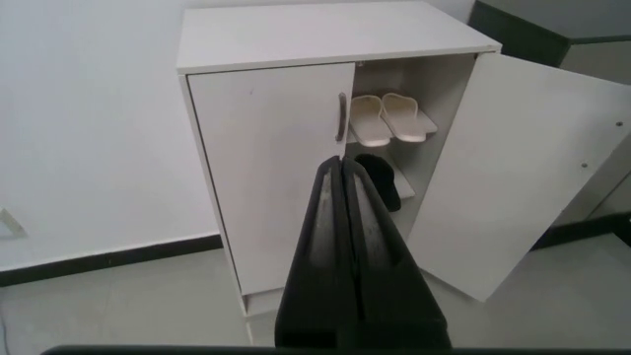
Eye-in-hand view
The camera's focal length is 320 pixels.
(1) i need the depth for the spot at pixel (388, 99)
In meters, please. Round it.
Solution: Around 0.68 meters.
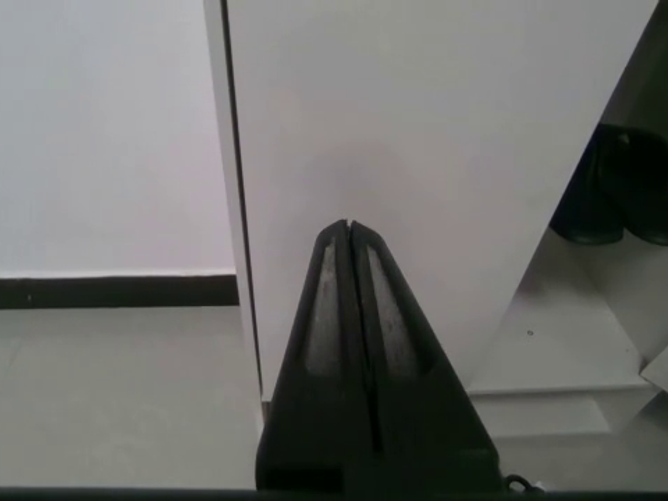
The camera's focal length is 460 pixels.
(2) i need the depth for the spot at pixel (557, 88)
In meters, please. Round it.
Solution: Around 0.27 meters.
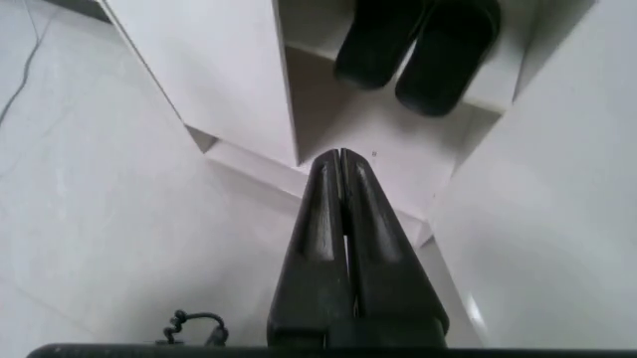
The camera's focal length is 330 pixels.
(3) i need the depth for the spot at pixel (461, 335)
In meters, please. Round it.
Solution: Around 0.58 meters.
